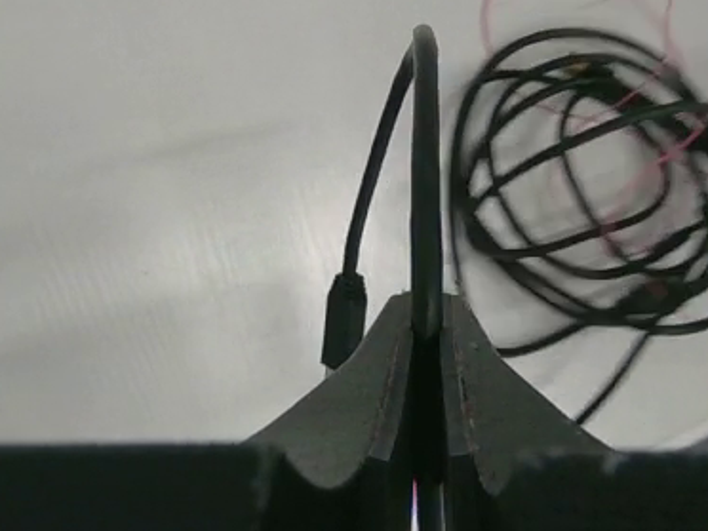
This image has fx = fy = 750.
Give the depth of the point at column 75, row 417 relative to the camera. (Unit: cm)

33.7 cm.

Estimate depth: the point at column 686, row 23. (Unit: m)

0.440 m.

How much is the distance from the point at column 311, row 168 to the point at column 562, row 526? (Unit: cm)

34.6 cm.

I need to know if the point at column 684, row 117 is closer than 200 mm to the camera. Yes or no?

No.

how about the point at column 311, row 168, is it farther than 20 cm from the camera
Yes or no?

Yes.

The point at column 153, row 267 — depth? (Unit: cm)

34.8 cm.

